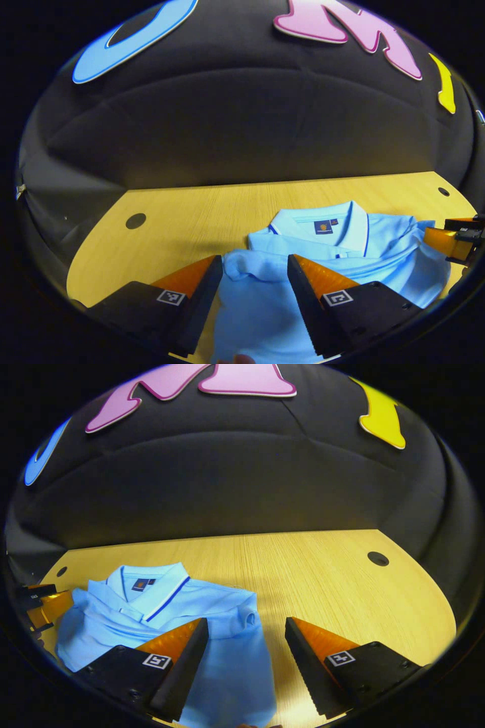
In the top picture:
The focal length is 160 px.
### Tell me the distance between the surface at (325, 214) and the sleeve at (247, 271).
16.7 centimetres

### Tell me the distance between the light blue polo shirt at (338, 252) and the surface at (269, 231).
11.0 centimetres

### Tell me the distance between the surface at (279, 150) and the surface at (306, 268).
22.6 centimetres

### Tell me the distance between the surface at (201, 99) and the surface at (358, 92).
25.6 centimetres

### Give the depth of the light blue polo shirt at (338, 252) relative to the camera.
17.1 centimetres

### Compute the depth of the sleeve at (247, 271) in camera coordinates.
16.7 centimetres

